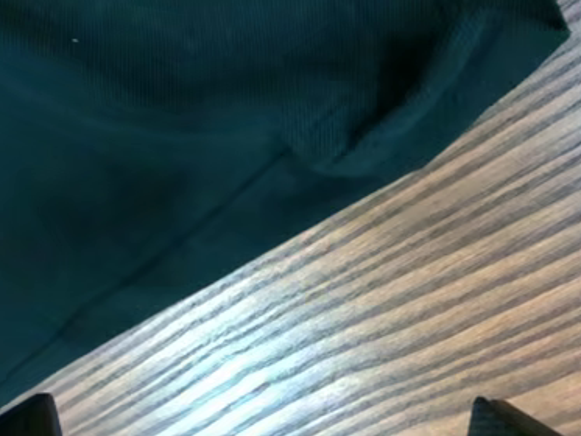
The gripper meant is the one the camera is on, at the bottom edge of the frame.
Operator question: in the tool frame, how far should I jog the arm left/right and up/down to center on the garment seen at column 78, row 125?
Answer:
Shift 5.4cm left and 4.1cm up.
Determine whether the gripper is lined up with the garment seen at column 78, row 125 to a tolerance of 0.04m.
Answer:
Nope
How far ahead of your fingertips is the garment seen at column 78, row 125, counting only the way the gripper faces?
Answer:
The garment seen at column 78, row 125 is 6.6cm ahead.
